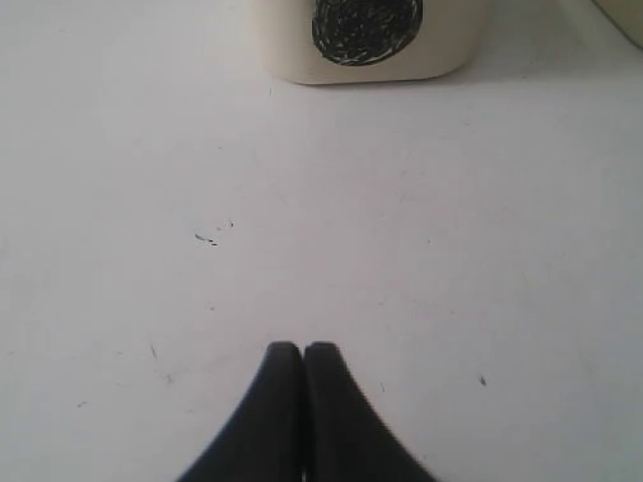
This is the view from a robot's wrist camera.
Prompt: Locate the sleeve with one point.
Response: I don't see the sleeve anywhere in the frame.

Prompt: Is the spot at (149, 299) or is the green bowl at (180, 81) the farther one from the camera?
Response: This image doesn't seem to have a green bowl in it.

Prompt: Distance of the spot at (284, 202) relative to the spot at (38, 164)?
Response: 15.3 centimetres

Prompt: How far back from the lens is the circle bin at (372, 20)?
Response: 38.4 centimetres

